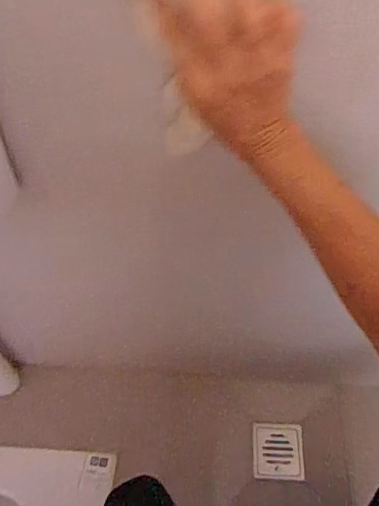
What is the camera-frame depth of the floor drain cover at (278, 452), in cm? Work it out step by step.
Edge pixels: (278, 423), (278, 480)
Physical span parallel to the image plane ≈ 11.0 cm
Span in the image = 480 − 423 = 57 px
Focal length ≈ 440 px
Distance = focal length × physical span / span in the image = 440 × 11.0 / 57 = 84.9 cm
